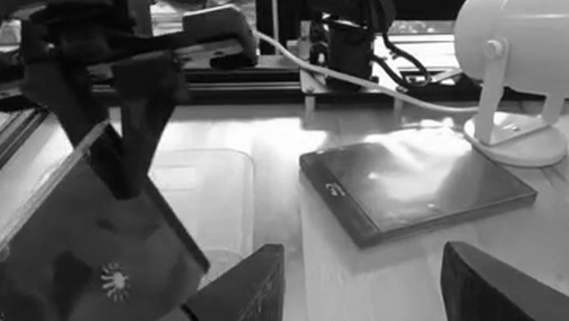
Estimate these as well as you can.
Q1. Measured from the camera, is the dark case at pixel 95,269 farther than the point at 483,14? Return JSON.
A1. {"result": false}

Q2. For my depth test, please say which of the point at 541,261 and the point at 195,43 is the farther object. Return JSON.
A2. {"result": "point at 541,261"}

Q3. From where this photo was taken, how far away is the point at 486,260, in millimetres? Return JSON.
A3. {"result_mm": 91}

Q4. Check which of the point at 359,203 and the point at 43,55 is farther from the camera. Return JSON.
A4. {"result": "point at 359,203"}

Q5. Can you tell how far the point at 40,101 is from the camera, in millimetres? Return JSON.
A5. {"result_mm": 316}

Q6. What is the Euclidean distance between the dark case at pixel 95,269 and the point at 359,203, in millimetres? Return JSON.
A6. {"result_mm": 234}

